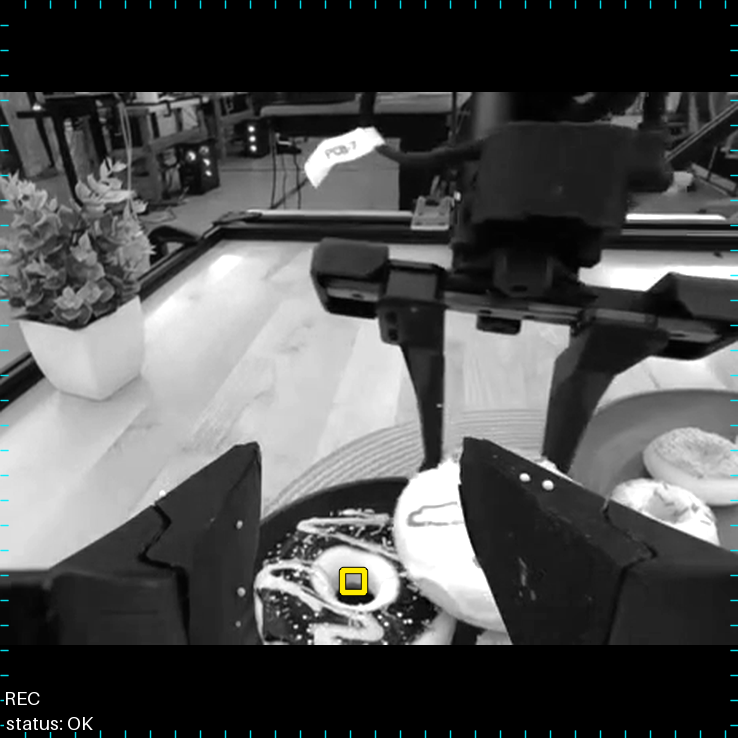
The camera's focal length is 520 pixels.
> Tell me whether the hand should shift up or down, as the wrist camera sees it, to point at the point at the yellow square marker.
down
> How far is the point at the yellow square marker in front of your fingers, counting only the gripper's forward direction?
8 centimetres
